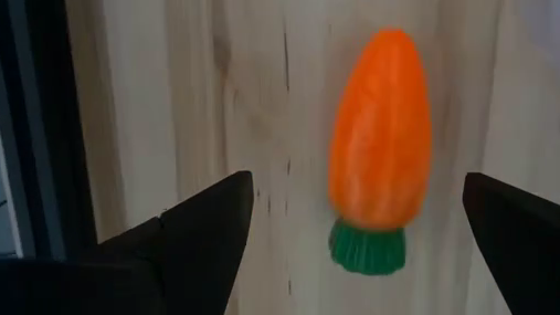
### How wide is the toy carrot from the gripper's point of view?
1: 36 millimeters 2: 60 millimeters
1: 36 millimeters

### I'd like the real length of the toy carrot, please.
1: 292 millimeters 2: 196 millimeters 3: 89 millimeters 4: 132 millimeters
3: 89 millimeters

### Distance of the toy carrot from the lens?
1: 121 millimeters 2: 60 millimeters
1: 121 millimeters

